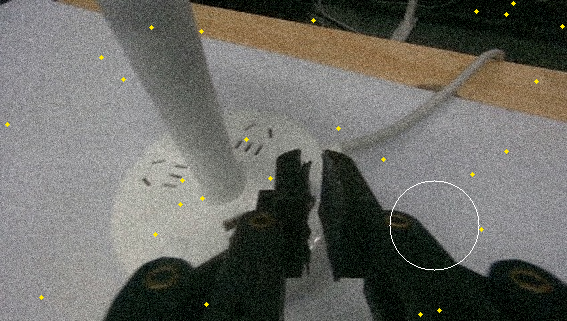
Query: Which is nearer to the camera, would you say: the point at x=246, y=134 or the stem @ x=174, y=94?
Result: The stem @ x=174, y=94
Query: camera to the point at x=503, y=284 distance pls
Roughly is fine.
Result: About 0.05 m
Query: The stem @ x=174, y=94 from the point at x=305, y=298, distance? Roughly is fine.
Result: About 0.11 m
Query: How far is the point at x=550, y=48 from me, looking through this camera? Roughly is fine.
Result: About 1.36 m
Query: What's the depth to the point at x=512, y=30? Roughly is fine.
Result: About 1.47 m
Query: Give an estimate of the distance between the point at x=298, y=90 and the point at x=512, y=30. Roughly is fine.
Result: About 1.79 m
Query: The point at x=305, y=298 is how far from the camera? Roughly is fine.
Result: About 0.14 m
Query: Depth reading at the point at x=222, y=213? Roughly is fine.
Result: About 0.14 m
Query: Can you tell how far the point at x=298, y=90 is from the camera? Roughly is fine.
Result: About 0.24 m
